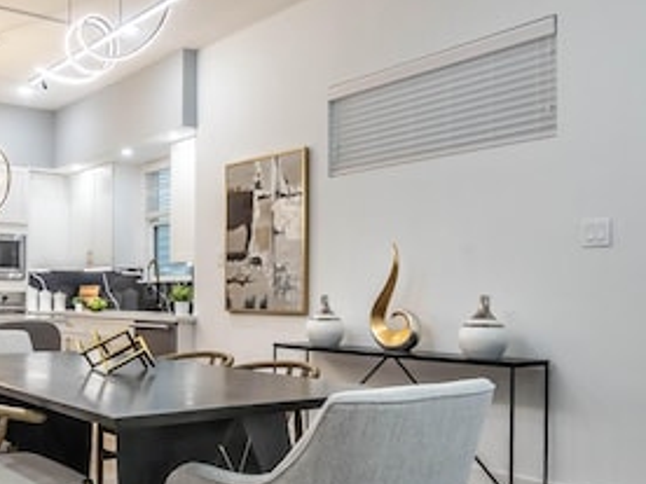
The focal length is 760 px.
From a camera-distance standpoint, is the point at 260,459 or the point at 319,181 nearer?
the point at 260,459

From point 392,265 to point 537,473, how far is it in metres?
1.26

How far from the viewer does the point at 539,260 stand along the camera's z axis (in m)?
3.76

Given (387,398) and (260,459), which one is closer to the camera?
(387,398)

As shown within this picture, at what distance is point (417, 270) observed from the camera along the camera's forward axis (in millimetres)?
4226

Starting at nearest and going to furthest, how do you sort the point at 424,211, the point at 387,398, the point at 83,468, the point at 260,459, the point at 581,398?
the point at 387,398, the point at 260,459, the point at 83,468, the point at 581,398, the point at 424,211

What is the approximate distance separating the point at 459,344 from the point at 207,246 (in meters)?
2.45

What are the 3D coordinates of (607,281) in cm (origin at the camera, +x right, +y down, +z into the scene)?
(118, 18, 353)

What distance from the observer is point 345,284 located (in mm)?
4605

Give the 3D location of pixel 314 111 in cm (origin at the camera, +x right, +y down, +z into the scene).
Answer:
(-8, -80, 488)

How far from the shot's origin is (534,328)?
3745 millimetres

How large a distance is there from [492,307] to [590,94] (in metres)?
1.04

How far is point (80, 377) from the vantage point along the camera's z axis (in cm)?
237

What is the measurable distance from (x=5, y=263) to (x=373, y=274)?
4148 mm

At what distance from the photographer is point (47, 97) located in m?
7.11

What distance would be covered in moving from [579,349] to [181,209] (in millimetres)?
3370

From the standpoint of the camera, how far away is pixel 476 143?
4043 mm

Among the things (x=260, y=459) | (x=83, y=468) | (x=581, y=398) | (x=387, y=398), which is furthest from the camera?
(x=581, y=398)

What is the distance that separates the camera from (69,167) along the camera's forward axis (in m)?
7.36

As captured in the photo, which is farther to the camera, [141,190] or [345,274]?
[141,190]

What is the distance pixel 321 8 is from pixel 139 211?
9.69 ft

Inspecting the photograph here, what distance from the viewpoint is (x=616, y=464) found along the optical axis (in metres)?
3.46

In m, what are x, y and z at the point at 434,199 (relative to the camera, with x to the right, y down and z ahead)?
(0.55, -0.21, 4.20)
